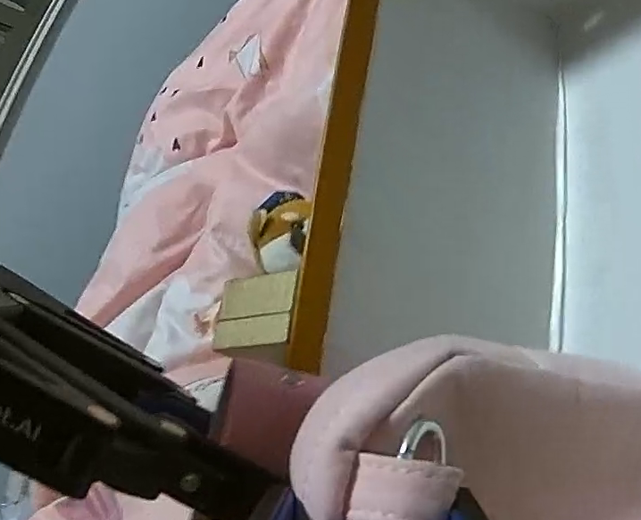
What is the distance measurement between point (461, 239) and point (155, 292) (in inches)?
15.00

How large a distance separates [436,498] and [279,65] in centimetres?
58.1

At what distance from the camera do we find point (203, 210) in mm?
638

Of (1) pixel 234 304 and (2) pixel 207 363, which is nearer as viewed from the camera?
(1) pixel 234 304

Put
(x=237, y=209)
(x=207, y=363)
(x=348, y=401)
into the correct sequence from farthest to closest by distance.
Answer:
(x=237, y=209)
(x=207, y=363)
(x=348, y=401)

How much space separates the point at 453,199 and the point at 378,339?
6.7cm

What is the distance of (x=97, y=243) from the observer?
156.7 cm

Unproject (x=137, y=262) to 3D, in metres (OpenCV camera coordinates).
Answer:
(-0.171, 0.000, 0.612)

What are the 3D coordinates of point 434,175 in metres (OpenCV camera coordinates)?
(0.044, -0.034, 0.260)

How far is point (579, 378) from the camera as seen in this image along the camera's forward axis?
15.4cm

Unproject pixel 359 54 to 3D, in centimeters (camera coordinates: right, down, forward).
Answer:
(1.4, -8.2, 26.0)

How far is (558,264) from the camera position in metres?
0.28

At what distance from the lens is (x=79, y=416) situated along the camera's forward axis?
132 millimetres

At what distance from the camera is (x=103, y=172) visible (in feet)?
5.19

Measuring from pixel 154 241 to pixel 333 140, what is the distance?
1.339ft

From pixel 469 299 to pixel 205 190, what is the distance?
0.44 m

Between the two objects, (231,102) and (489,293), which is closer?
(489,293)

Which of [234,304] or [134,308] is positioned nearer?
[234,304]

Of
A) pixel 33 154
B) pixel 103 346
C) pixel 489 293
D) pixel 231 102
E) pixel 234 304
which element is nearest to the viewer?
pixel 103 346

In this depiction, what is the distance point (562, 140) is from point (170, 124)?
1.725 ft

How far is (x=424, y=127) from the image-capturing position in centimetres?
26.3

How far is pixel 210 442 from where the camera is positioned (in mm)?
154

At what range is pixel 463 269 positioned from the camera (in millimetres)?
254
